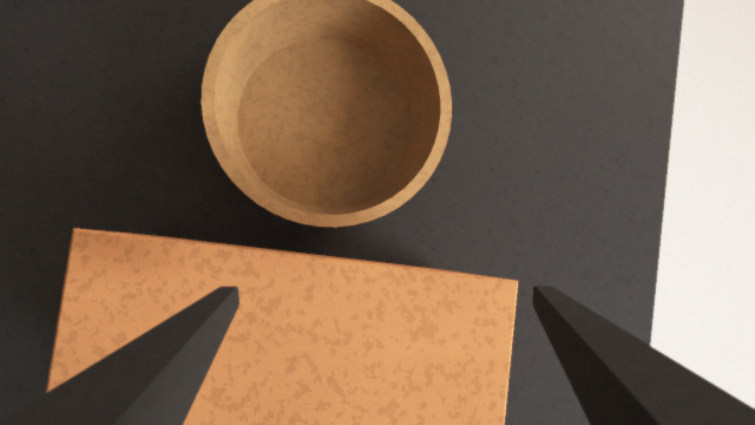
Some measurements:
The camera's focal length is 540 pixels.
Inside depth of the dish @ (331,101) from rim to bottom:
1.5 inches
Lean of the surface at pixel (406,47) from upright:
6°
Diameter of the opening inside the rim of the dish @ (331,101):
3.7 inches
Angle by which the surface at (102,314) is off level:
0°
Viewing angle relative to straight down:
10°
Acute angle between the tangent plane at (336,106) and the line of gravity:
90°
